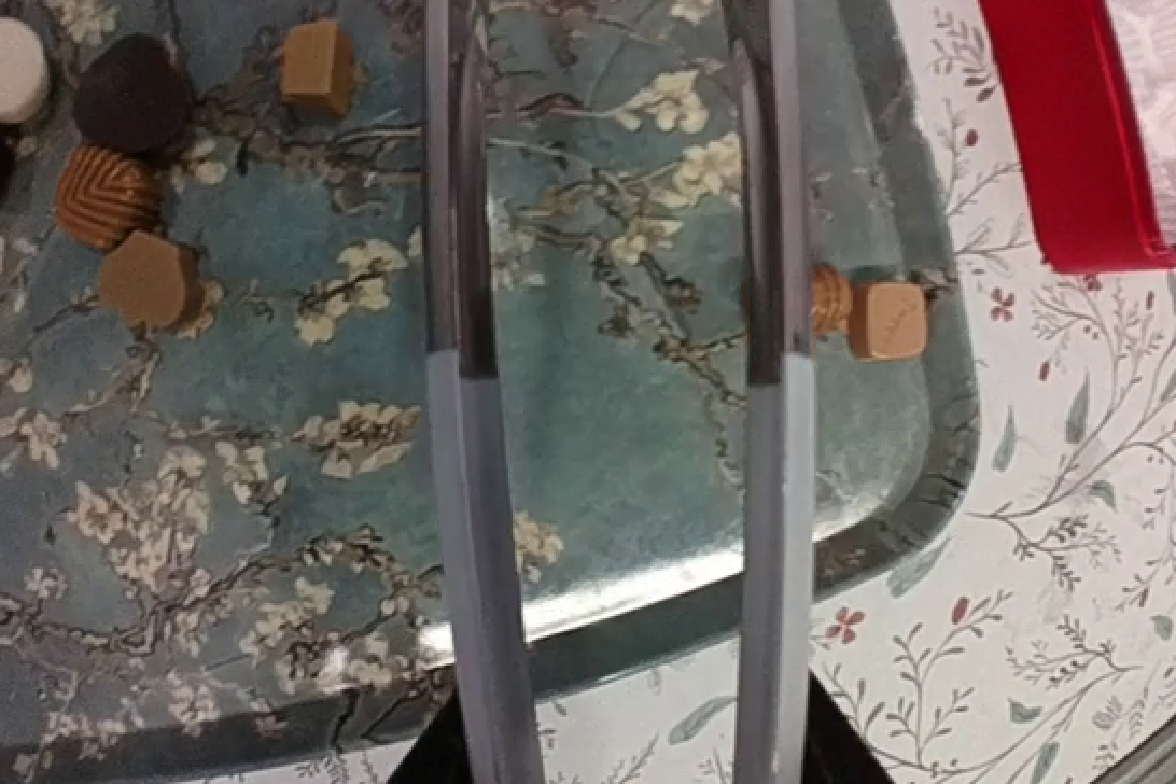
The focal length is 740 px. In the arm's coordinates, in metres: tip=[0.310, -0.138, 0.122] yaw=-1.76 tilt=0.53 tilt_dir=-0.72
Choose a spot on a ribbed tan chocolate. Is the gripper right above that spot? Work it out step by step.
Ribbed tan chocolate: pixel (110, 192)
Spot straight below the gripper: (527, 508)
Offset right in the image: about -0.112 m
Offset up in the image: about 0.086 m
Image right, in the arm's axes = (cos(yaw), sin(yaw)) = (cos(-1.76), sin(-1.76)) = (-0.188, -0.982)
Image up, in the arm's axes = (-sin(yaw), cos(yaw)) = (0.982, -0.188)
Move = offset right * image right + offset up * image up = -0.112 * (-0.188, -0.982) + 0.086 * (0.982, -0.188) = (0.106, 0.094) m
New position = tip + move = (0.310, -0.138) + (0.106, 0.094) = (0.416, -0.044) m
Distance to move = sqrt(0.106^2 + 0.094^2) = 0.142 m
Lined up (within 0.02 m)? 0.142 >= 0.02, so no
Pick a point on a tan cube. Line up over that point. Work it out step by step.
Tan cube: pixel (890, 311)
Spot straight below the gripper: (527, 508)
Offset right in the image: about 0.114 m
Offset up in the image: about 0.057 m
Image right, in the arm's axes = (cos(yaw), sin(yaw)) = (cos(-1.76), sin(-1.76)) = (-0.188, -0.982)
Image up, in the arm's axes = (-sin(yaw), cos(yaw)) = (0.982, -0.188)
Move = offset right * image right + offset up * image up = 0.114 * (-0.188, -0.982) + 0.057 * (0.982, -0.188) = (0.035, -0.123) m
New position = tip + move = (0.310, -0.138) + (0.035, -0.123) = (0.345, -0.261) m
Distance to move = sqrt(0.035^2 + (-0.123)^2) = 0.128 m
Lined up already (within 0.02 m)? 0.128 >= 0.02, so no
